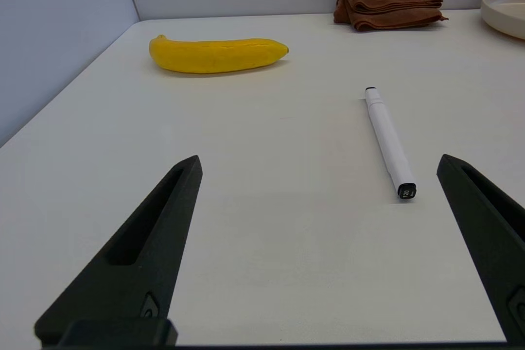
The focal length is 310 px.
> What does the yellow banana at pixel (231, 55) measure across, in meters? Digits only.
0.039
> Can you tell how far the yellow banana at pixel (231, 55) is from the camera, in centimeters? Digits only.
38.6
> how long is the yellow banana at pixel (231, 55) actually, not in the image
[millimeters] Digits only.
170
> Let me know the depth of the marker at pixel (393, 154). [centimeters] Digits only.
25.5
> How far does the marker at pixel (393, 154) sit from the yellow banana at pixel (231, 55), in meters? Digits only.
0.246
